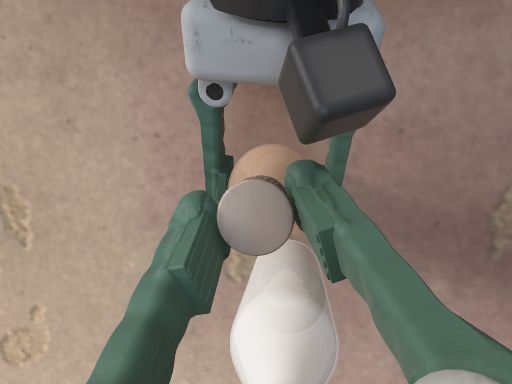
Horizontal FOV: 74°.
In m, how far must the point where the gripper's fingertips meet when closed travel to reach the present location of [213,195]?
0.094

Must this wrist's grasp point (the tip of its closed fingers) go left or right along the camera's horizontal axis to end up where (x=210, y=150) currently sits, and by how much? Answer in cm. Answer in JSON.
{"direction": "left", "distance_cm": 2.7}

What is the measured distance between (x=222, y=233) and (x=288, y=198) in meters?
0.028

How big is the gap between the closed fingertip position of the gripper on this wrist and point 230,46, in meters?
0.072

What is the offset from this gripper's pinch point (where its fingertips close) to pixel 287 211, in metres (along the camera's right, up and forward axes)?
(0.011, 0.000, -0.013)

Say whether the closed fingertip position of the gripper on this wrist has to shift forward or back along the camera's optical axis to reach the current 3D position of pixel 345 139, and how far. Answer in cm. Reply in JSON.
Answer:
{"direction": "forward", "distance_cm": 5.0}

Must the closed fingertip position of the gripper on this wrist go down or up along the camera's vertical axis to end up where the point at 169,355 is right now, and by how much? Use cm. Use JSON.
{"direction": "down", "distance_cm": 3.7}

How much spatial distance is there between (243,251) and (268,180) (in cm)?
2.8

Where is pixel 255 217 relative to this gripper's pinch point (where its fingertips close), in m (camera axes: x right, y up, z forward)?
(0.000, -0.003, -0.011)

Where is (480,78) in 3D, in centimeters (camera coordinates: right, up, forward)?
(22.2, 11.2, 33.7)

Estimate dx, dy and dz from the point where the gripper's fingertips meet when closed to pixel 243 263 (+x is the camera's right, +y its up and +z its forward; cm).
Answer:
(-1.4, -7.3, 24.5)

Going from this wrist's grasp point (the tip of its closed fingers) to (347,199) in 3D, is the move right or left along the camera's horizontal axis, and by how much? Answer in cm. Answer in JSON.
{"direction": "right", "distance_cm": 2.8}

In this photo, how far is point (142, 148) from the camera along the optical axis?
1.250 feet

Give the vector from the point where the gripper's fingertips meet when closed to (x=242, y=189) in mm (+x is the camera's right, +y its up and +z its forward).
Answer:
(-5, 7, -12)

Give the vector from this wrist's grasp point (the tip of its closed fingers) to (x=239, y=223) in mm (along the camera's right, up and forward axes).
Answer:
(-6, -5, -11)

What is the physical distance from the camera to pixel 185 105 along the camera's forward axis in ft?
1.218

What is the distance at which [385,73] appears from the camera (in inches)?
3.49

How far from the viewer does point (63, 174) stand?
1.292 feet

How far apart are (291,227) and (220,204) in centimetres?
2.7

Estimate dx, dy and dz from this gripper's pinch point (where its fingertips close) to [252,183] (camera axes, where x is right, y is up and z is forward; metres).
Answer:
(-0.001, 0.010, -0.013)
